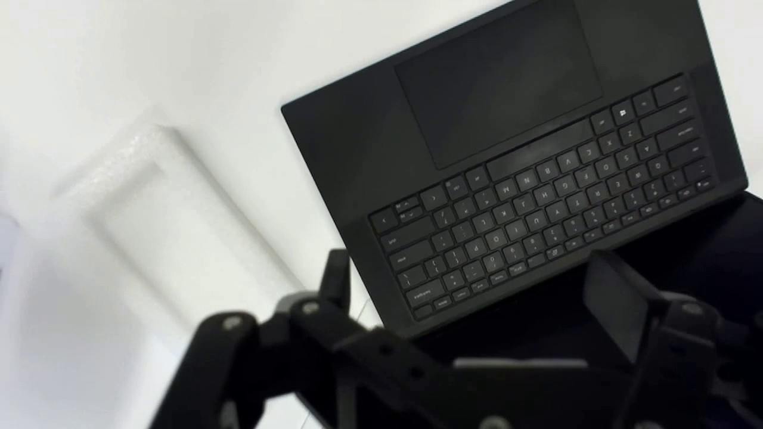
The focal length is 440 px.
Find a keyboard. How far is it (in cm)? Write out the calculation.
Location: (475, 231)
Edge pixels: (392, 269), (700, 130)
Span in pixels = sqrt((700 - 392)^2 + (269 - 130)^2) = 338 px
Actual span ≈ 28.5 cm
Depth = focal length * actual span / span in pixels = 440 * 28.5 / 338 = 37.1 cm
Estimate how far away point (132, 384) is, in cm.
38.0
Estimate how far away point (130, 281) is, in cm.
35.8
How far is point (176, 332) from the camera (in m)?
0.36
